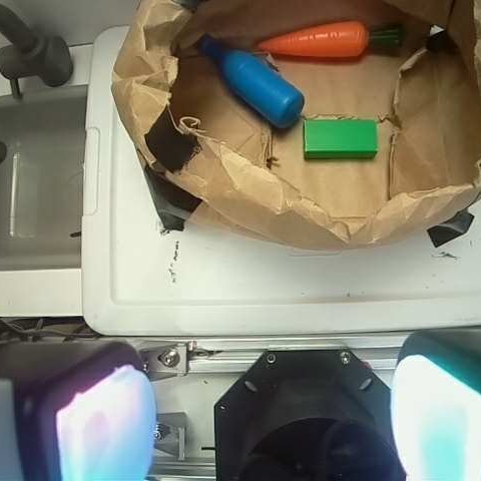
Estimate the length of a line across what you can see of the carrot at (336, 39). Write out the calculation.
Real size ≈ 11.6 cm
Edge pixels: (271, 39), (401, 39)
Apparent size = 401 - 271 = 130 px
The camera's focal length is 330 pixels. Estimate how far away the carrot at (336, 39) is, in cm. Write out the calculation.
Depth = focal length * real size / apparent size = 330 * 11.6 / 130 = 29.4 cm
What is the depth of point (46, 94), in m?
0.31
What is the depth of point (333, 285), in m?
0.28
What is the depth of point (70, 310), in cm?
29.3
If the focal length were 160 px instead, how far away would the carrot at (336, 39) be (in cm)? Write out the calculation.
Depth = focal length * real size / apparent size = 160 * 11.6 / 130 = 14.3 cm
